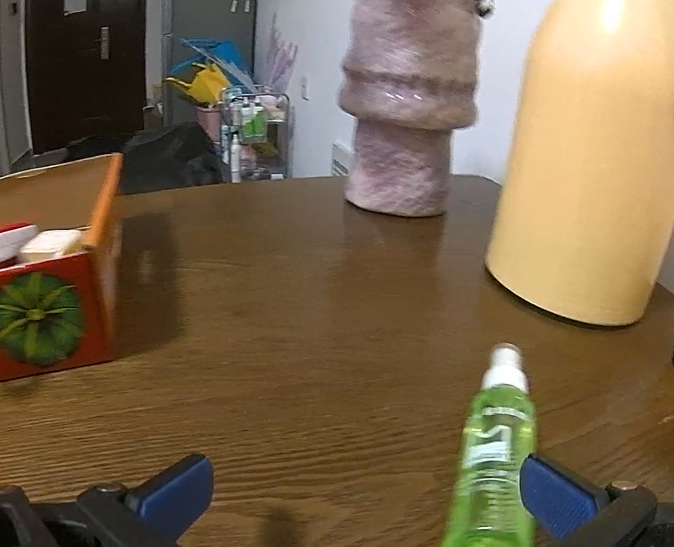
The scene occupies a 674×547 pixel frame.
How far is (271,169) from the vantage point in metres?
2.02

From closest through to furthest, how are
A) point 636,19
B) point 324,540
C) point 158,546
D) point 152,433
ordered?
1. point 158,546
2. point 324,540
3. point 152,433
4. point 636,19

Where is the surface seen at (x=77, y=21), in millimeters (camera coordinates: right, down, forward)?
(-2342, -2346, 3466)

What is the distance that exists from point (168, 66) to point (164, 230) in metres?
2.54

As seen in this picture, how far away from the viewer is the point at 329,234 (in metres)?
0.42

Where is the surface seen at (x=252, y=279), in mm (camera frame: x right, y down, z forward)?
(-60, 3, 344)

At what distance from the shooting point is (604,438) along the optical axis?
0.21m

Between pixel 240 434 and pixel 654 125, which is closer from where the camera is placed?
pixel 240 434

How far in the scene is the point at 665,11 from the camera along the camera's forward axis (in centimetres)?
22.1

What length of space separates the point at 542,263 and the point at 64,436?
31.2 cm

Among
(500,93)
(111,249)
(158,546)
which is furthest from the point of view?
(500,93)

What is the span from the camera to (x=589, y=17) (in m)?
0.25

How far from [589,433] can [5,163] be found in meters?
4.11

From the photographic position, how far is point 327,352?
0.27 meters

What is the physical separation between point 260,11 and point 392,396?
272.3cm

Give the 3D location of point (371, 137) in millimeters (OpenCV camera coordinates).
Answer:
(31, -131, 449)

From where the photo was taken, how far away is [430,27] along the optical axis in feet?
1.22

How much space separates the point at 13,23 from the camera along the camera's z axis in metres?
3.06

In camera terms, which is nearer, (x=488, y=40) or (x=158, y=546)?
(x=158, y=546)

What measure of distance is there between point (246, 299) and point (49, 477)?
6.87 inches

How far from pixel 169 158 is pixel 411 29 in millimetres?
1153

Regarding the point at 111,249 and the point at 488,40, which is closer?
the point at 111,249

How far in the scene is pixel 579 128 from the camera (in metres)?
0.27
